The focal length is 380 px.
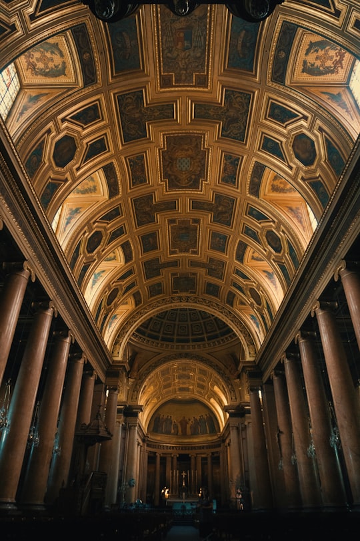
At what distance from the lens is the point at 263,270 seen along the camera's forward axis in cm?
2016

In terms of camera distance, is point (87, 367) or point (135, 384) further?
point (135, 384)

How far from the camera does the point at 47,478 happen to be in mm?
12234

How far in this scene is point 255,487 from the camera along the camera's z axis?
23.5 m

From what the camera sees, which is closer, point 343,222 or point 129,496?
point 343,222

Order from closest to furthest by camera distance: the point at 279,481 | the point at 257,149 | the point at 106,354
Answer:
the point at 257,149 < the point at 279,481 < the point at 106,354

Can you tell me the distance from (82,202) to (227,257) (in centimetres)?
857

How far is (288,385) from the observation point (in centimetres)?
1639

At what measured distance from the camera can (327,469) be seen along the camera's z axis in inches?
473

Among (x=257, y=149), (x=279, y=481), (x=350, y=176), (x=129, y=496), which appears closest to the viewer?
(x=350, y=176)

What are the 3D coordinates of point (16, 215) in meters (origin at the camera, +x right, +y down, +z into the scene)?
(-4.52, -1.52, 10.57)

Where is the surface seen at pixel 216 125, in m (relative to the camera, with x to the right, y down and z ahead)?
(1.36, -5.42, 14.37)

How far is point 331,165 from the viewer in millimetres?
12055

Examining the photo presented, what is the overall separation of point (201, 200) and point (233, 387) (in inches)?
699

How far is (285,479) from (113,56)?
17.6 metres

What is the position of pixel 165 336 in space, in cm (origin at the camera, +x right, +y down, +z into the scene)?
(-124, 549, 3169)

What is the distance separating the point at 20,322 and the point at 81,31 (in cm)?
1133

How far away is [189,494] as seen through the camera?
3806 centimetres

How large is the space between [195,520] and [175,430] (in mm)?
19449

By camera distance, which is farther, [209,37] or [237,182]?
[237,182]

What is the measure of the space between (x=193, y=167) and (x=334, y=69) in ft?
22.2

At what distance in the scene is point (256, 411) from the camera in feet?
69.8

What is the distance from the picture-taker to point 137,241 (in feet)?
64.8
